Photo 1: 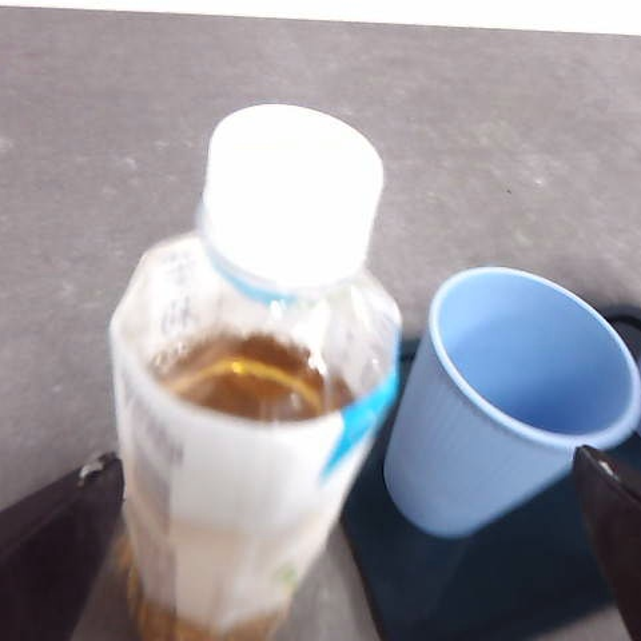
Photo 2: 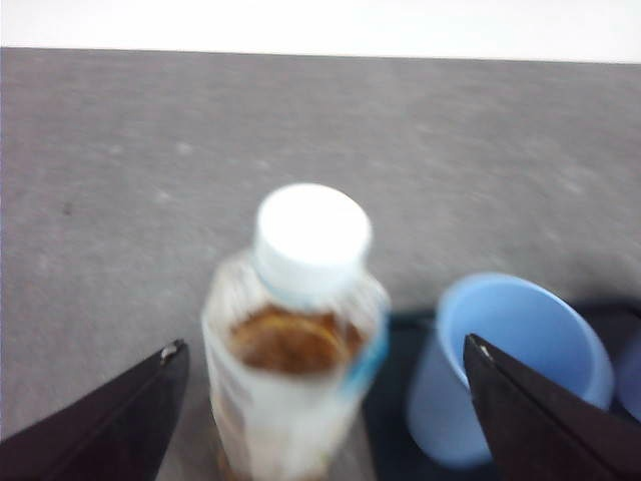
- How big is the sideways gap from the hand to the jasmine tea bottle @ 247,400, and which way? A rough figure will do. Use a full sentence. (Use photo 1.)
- The left/right gap between the gripper fingers and the jasmine tea bottle @ 247,400 measures 2 centimeters to the left.
